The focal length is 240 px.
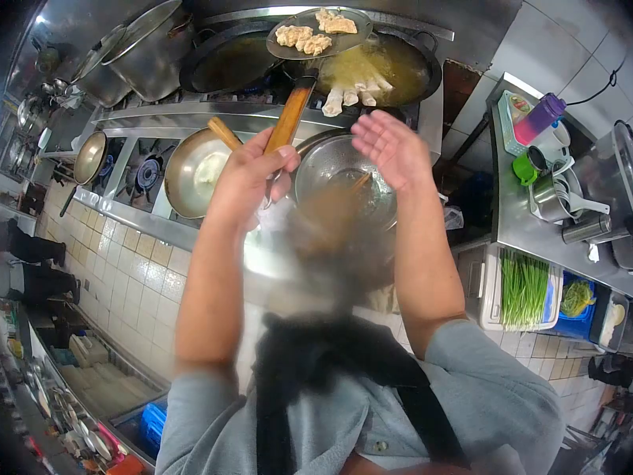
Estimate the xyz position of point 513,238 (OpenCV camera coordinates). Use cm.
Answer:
(59.8, 0.3, 56.2)

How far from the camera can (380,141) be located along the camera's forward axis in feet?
1.278

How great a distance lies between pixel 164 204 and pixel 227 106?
39.3 centimetres

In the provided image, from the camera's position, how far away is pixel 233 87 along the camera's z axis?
2.081 ft

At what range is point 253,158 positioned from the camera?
26.4 cm

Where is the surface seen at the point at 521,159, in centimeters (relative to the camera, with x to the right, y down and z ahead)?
(70.7, -27.2, 58.5)

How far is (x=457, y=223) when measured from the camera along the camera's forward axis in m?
0.743

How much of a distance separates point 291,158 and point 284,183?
3.1 centimetres

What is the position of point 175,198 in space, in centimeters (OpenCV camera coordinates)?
(-42.5, -11.6, 64.2)

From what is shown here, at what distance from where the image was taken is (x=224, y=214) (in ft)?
0.841

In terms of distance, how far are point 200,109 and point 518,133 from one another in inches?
43.76

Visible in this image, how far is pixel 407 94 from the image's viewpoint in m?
0.500

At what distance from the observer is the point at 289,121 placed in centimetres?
30.3

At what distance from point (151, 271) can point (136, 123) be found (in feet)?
3.760

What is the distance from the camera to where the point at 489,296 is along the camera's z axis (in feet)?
2.313

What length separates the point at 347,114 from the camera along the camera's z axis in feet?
1.849
